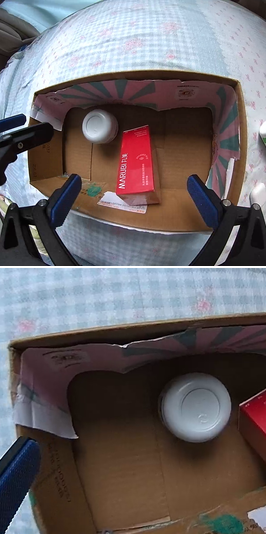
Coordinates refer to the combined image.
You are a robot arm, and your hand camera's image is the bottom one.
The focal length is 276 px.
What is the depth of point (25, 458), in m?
0.100
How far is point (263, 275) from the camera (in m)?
0.275
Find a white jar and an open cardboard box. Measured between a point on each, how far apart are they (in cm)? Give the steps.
White jar: at (196, 406), depth ~ 20.4 cm
Open cardboard box: at (49, 482), depth ~ 15.3 cm
Gap across the image ~ 10.6 cm
Depth gap = 20.4 - 15.3 = 5.1 cm
Total distance = sqrt(gap across the image**2 + depth gap**2) = sqrt(10.6**2 + 5.1**2) = 11.8 cm
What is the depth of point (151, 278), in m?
0.256
